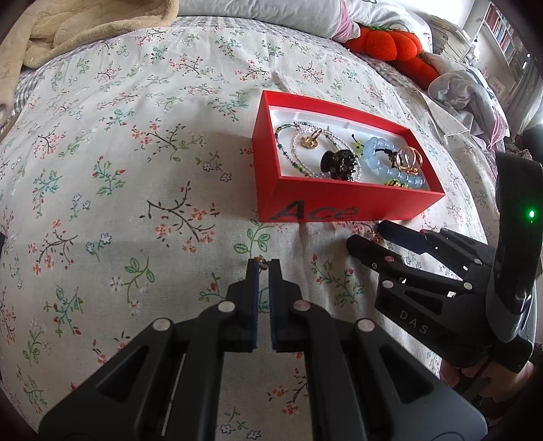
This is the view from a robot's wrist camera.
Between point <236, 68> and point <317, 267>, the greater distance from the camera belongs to point <236, 68>.
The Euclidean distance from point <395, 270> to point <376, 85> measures 0.43 m.
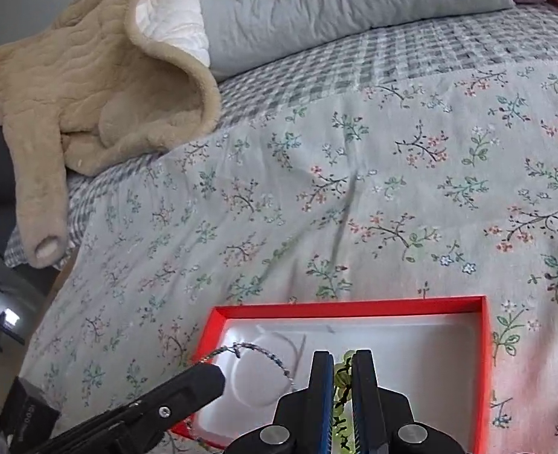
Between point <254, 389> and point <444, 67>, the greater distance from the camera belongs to point <444, 67>.
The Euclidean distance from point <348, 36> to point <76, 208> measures 0.67 m.
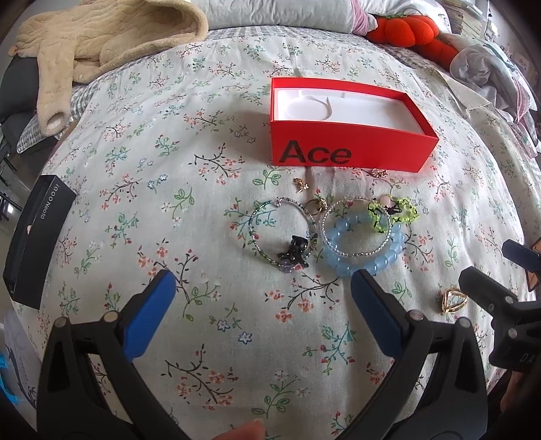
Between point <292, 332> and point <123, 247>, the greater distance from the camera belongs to point <123, 247>.
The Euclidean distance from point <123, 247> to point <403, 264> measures 0.25 m.
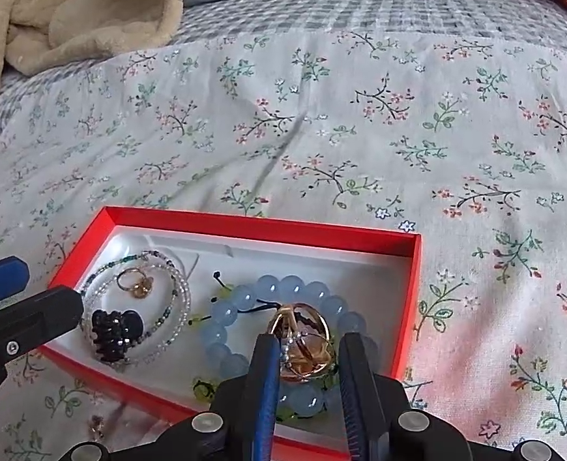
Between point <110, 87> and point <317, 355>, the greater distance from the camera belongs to point <110, 87>.
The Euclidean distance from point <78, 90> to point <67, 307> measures 0.47 m.
